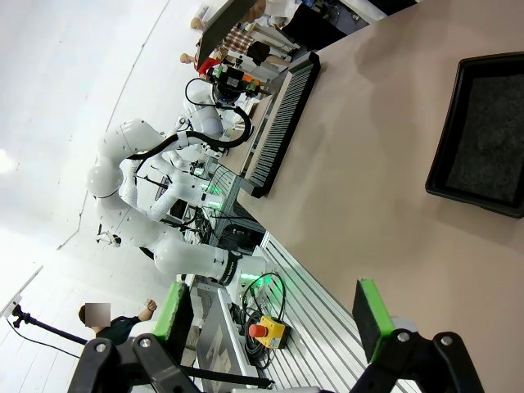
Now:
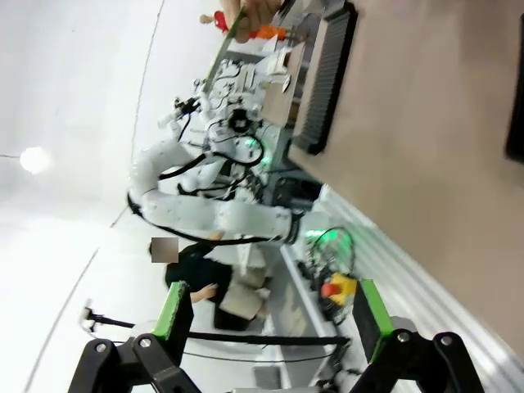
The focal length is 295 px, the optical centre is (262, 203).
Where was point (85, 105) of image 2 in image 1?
[56, 119]
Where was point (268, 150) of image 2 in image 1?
[221, 195]
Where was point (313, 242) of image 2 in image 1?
[247, 286]
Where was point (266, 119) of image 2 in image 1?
[224, 166]
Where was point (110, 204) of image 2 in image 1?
[62, 226]
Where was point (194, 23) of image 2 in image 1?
[174, 60]
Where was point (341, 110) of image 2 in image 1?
[288, 158]
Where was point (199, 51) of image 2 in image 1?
[174, 89]
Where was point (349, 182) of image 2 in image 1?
[284, 225]
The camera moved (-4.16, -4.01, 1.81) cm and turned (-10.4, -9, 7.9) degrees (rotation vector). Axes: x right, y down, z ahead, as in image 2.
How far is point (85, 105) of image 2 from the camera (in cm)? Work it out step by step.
Same point in image 1: (56, 119)
Lens distortion: too large to triangulate
Depth ≈ 449.3 cm
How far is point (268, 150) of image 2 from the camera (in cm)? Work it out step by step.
Same point in image 1: (221, 195)
Lens distortion: small
With the camera's turn undone = (221, 195) rotated by (10.4, 9, -7.9) degrees = (263, 144)
Parallax in y = 144 − 150 = -6 px, too small to triangulate
Depth ≈ 225.1 cm
